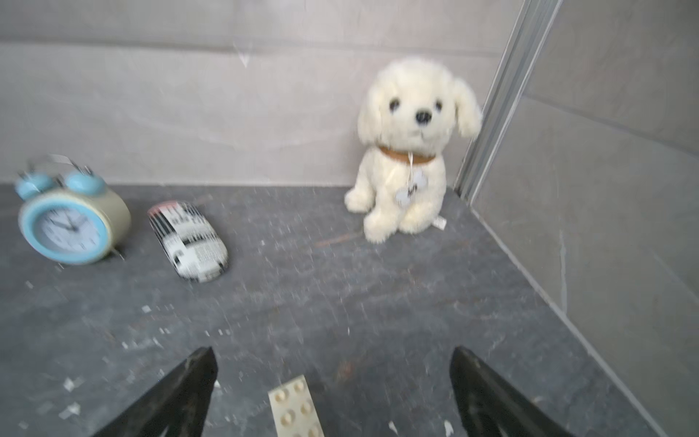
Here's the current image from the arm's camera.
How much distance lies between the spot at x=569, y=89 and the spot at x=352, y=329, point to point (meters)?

0.424 meters.

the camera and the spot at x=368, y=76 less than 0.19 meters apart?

No.

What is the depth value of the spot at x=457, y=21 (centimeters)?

39.3 centimeters.

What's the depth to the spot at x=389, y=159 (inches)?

13.5 inches.

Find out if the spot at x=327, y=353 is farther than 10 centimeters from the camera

Yes.

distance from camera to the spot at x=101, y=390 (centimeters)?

21.5 centimeters.

